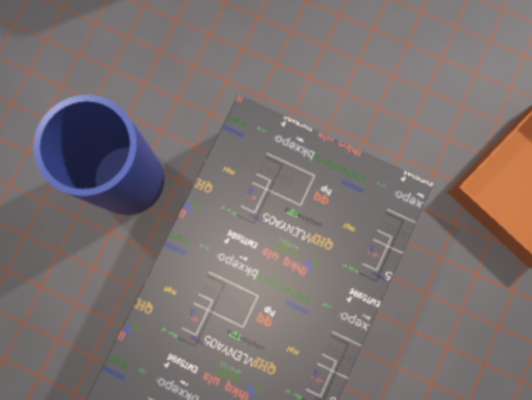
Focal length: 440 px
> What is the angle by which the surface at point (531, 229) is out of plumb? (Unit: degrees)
90°
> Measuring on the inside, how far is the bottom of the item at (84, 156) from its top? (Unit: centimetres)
9.6cm
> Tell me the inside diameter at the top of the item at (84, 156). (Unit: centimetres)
5.7cm
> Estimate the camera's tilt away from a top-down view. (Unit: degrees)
10°
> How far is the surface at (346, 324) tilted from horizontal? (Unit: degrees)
0°
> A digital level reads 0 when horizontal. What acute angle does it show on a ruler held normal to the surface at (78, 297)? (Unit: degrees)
90°
